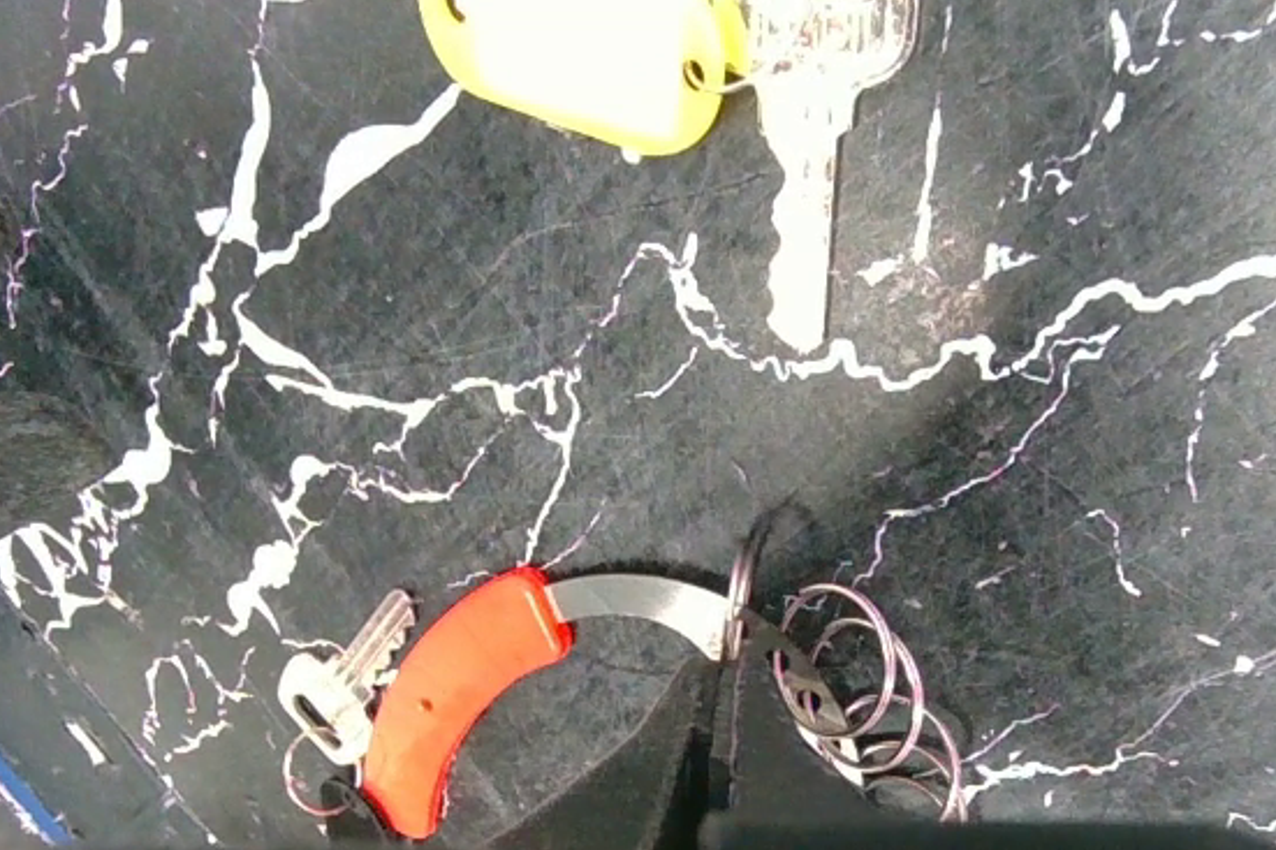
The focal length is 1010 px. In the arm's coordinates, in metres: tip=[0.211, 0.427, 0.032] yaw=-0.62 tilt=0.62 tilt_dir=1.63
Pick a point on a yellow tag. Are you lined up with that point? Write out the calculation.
Yellow tag: pixel (589, 61)
Where the gripper would land, going straight down: (756, 639)
Error right in the image ≈ -0.017 m
Error up in the image ≈ 0.082 m
Image right, in the arm's axes = (cos(yaw), sin(yaw)) = (cos(-0.62), sin(-0.62)) = (0.814, -0.581)
Image up, in the arm's axes = (-sin(yaw), cos(yaw)) = (0.581, 0.814)
Move = error right · image right + error up · image up = -0.017 · (0.814, -0.581) + 0.082 · (0.581, 0.814) = (0.034, 0.077) m
Goal = tip + move = (0.211, 0.427) + (0.034, 0.077) = (0.245, 0.504) m
Distance to move = √(0.034² + 0.077²) = 0.084 m
Lined up (within 0.02 m)? 0.084 ≥ 0.02, so no
